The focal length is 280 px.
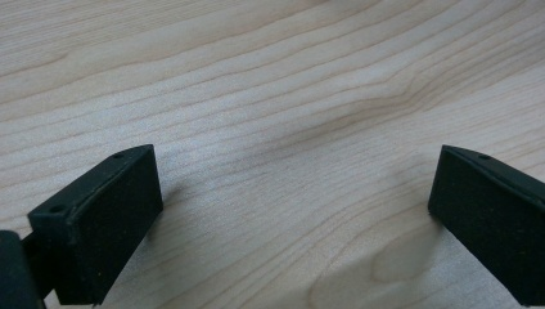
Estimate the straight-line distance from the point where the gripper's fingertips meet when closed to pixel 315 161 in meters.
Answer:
0.011

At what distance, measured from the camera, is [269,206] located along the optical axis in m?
0.095

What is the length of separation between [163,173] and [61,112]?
0.170ft

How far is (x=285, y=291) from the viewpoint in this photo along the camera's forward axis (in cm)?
8.4

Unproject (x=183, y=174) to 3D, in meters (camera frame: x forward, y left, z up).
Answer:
(0.100, 0.032, -0.007)

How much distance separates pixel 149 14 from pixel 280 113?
0.083 m

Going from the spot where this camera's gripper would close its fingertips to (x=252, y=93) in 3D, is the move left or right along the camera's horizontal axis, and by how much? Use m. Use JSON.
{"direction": "left", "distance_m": 0.018}

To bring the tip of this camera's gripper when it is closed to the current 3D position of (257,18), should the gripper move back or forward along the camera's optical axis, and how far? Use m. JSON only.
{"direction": "forward", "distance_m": 0.020}

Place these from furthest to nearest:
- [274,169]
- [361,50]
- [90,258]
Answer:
[361,50] → [274,169] → [90,258]

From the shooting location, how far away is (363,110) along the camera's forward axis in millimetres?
111

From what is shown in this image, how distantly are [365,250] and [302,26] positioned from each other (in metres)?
0.100

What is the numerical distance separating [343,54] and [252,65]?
4.1 cm

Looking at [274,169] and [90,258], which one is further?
[274,169]

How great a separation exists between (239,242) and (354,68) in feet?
0.279

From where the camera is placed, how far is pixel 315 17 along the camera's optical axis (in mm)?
132

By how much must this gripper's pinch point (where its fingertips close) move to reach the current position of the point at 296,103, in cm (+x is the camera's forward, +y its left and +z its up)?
(0.1, 0.0, 2.2)

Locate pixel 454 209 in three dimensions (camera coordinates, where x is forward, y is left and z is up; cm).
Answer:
(7.6, -5.0, -1.5)

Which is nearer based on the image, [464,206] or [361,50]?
[464,206]

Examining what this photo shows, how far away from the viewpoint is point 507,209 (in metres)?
0.061

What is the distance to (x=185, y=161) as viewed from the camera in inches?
4.01

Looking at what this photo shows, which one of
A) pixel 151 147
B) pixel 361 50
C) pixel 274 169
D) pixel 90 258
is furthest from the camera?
pixel 361 50

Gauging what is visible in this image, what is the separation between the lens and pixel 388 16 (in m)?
0.133

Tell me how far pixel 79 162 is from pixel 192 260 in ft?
0.185

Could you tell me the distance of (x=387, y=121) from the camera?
4.29 inches

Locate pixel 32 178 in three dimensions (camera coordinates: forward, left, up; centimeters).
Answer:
(9.9, 8.6, -0.8)

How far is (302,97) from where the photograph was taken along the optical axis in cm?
11.3

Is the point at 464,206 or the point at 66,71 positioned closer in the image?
the point at 464,206
